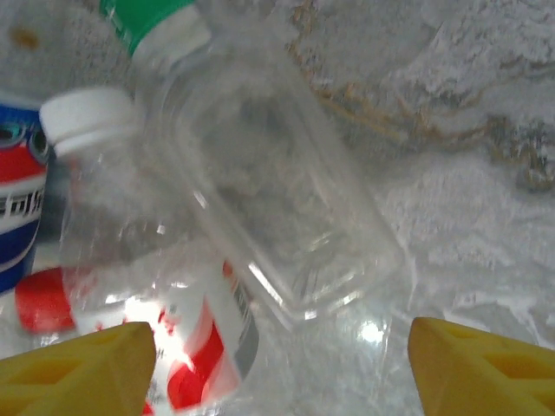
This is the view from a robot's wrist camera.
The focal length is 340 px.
[request] If I tell the robot to shift its gripper rightward in the camera frame, will that help it reach the bottle seen at column 33, row 73?
[reply] No
[request] Would moving the gripper right in the camera's view bring it closer to the bottle seen at column 33, row 73?
[reply] No
